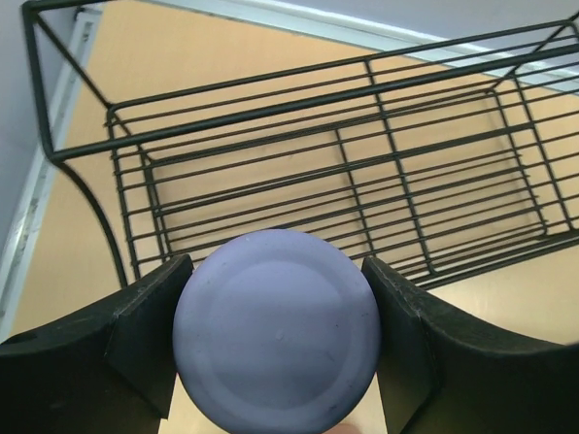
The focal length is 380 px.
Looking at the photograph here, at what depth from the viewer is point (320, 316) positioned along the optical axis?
4.36 inches

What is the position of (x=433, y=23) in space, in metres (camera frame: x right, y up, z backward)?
(0.183, 0.246, -0.481)

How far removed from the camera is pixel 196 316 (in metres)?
0.11

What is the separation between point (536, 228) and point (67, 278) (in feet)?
1.73

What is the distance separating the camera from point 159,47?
455mm

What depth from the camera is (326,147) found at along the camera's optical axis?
17.67 inches

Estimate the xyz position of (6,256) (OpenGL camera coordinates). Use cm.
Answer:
(-31.1, -4.4, -41.6)

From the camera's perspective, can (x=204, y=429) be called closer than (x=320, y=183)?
Yes

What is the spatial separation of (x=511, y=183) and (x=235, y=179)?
0.33 m

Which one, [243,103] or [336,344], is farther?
[243,103]

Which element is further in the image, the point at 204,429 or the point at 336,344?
the point at 204,429

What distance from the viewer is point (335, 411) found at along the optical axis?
4.36 inches

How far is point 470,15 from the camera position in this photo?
1.503ft

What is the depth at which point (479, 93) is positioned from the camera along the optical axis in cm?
48.2

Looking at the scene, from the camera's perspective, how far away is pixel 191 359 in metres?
0.11

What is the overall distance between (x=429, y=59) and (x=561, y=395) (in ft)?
1.71

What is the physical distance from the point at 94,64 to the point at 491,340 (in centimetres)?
50.1
